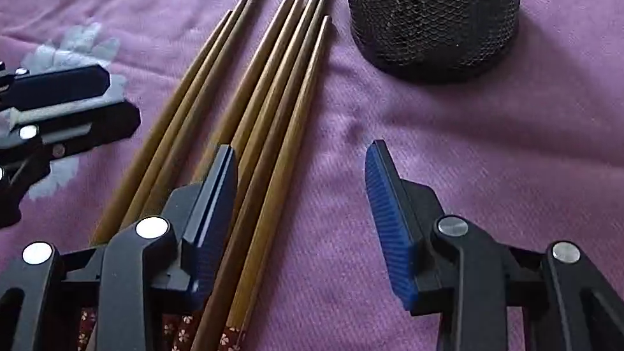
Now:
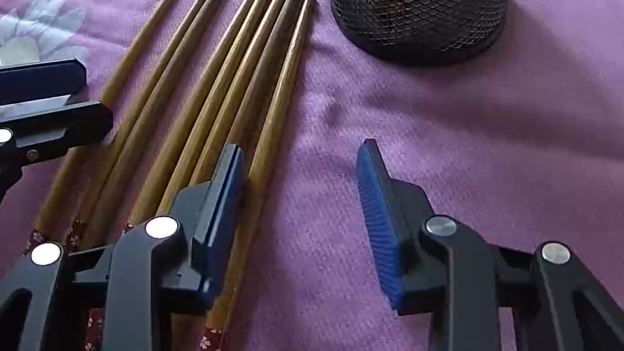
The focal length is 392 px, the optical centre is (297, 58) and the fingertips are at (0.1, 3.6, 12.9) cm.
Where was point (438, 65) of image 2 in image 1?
[451, 82]
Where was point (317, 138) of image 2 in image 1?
[339, 155]
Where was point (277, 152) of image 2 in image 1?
[296, 166]
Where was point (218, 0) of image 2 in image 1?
[244, 28]
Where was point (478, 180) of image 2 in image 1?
[491, 189]
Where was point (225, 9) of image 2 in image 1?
[252, 35]
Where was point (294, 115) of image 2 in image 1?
[315, 133]
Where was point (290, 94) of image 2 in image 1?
[309, 112]
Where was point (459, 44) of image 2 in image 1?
[471, 61]
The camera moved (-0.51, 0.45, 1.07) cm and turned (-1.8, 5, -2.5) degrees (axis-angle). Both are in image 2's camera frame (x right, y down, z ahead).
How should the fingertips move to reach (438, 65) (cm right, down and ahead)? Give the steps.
Same point in image 1: (451, 82)
Lens distortion: too large to triangulate
Depth ≈ 14.3 cm
Right of the camera ≈ 5.4 cm
Down from the camera ≈ 0.3 cm
From the fingertips = (right, down, depth) - fingertips = (5.4, 0.3, 14.3) - (0.1, 3.6, 12.9) = (5.3, -3.3, 1.4) cm
If I closed now, would that point be between the fingertips? no
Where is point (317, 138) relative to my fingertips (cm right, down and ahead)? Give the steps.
Same point in image 1: (339, 155)
Lens distortion: small
Corrected for the turn = (339, 155) rotated by (1.8, -5, 2.5) degrees = (301, 143)
Disparity in x = 301 - 317 = -16 px
Pixels from centre = 301 - 297 = 4 px
Depth = (focal length · move right - pixels from centre · move ahead) / disparity = (392 · (-0.51) - 4 · 1.07) / (-16) = (-199.92 - 4.28) / (-16) = -204.2 / (-16) = 12.8 cm
Right of the camera = (x - centre x) · depth / focal length = (317 - 297) · 12.8 / 392 = 0.7 cm
Down from the camera = (y - centre y) · depth / focal length = (138 - 58) · 12.8 / 392 = 2.6 cm
From the fingertips = (right, down, depth) - fingertips = (0.7, 2.6, 12.8) - (0.1, 3.6, 12.9) = (0.6, -1.0, -0.1) cm
If I closed now, would that point be between the fingertips? yes
